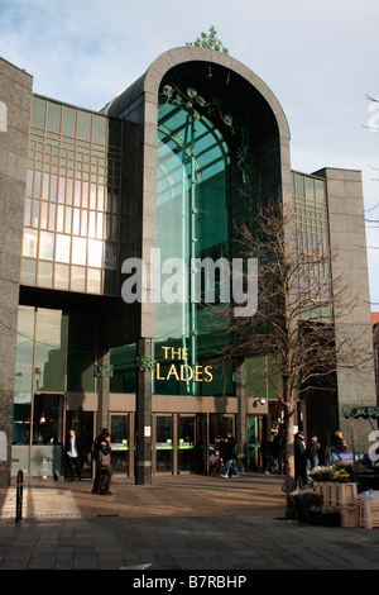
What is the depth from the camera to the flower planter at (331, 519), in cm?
1137.5
